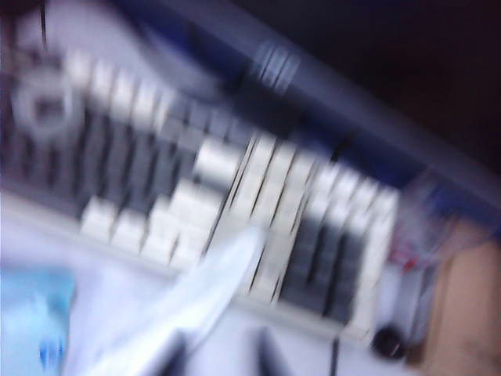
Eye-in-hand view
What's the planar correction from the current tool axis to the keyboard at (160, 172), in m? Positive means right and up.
[-0.072, -0.060]
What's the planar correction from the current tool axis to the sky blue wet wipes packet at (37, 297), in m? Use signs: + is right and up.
[-0.128, -0.093]
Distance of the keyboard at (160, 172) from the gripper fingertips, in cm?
21.1
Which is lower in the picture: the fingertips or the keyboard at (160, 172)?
the fingertips
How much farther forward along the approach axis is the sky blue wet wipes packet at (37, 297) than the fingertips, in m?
0.089
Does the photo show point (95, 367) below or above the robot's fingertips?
below
